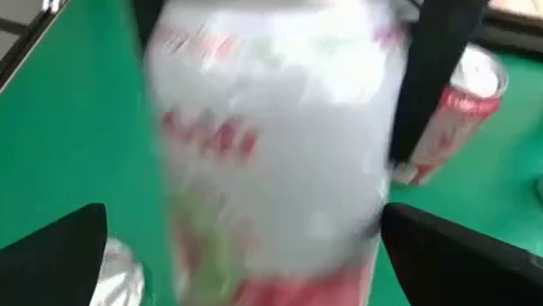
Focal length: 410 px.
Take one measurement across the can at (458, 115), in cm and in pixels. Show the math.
Physical size ≈ 12.2 cm
Edges: (419, 184), (494, 56)
Size in pixels = √((494 - 419)² + (184 - 56)²) = 148 px
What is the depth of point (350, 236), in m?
0.097
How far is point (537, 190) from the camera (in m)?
0.395
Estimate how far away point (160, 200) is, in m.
0.355
